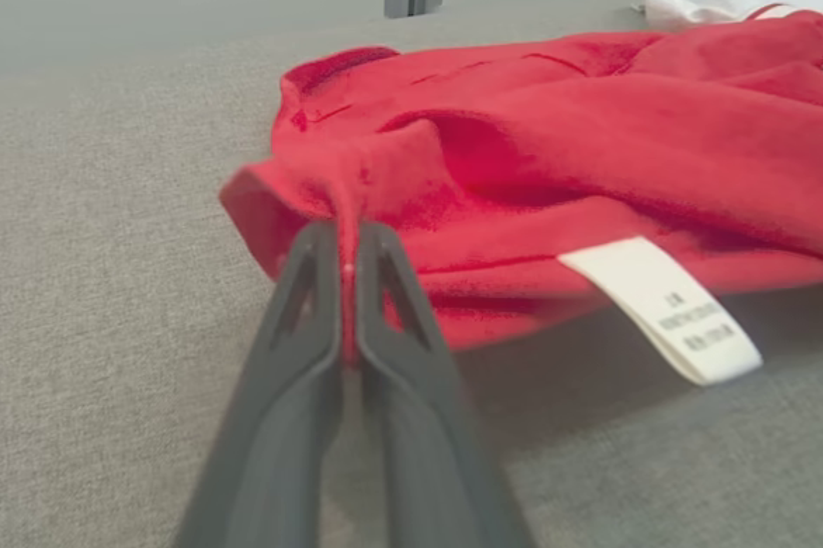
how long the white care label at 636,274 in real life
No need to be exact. 3 centimetres
